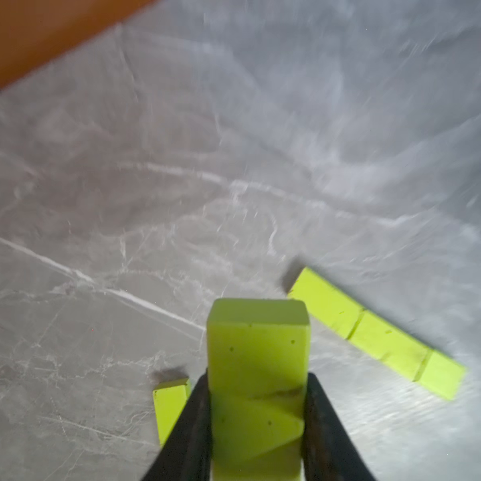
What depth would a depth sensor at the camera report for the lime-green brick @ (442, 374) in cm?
About 22.0 cm

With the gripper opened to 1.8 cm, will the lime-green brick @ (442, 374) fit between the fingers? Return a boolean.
False

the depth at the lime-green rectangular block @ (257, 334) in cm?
About 8.2 cm

